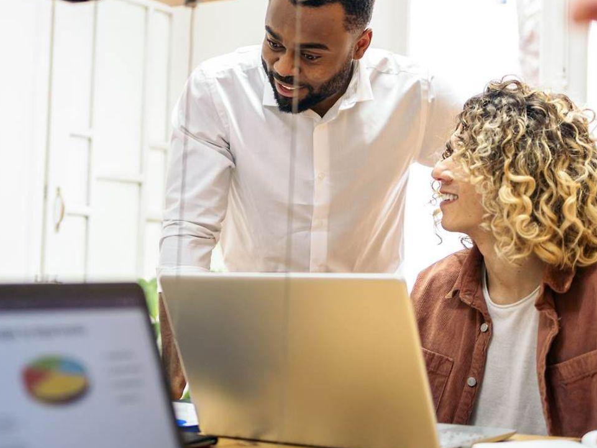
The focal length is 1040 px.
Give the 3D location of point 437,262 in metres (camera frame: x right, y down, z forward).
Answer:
(0.27, 0.07, 2.02)

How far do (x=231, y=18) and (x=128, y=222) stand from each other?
101 centimetres

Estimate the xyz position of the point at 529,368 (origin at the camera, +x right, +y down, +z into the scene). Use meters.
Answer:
(0.39, 0.24, 1.78)

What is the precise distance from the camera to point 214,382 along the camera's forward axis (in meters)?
1.37

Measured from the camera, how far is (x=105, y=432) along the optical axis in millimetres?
722

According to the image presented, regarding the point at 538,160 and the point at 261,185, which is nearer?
the point at 538,160

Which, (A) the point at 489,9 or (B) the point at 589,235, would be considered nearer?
(B) the point at 589,235

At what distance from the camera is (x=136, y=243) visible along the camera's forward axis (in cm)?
444

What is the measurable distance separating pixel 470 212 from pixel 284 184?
0.66 m

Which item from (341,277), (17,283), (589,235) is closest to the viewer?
(17,283)

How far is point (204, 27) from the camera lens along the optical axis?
4659 millimetres

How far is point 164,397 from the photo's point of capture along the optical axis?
2.56 ft

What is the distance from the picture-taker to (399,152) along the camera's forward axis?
8.21 ft

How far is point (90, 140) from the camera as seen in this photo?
4240 millimetres

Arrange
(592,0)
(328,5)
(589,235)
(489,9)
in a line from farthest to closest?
(489,9)
(328,5)
(589,235)
(592,0)

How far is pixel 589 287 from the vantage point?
5.70 ft

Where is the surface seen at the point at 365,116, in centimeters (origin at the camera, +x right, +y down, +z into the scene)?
(16, -26, 251)

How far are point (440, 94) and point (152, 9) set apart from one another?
2.33 meters

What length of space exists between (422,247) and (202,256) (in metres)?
1.97

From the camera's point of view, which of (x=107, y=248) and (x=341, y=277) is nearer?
(x=341, y=277)

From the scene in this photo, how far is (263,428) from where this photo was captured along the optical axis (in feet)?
4.51

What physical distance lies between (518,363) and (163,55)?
3.17 m

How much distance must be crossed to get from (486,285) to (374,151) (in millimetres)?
673
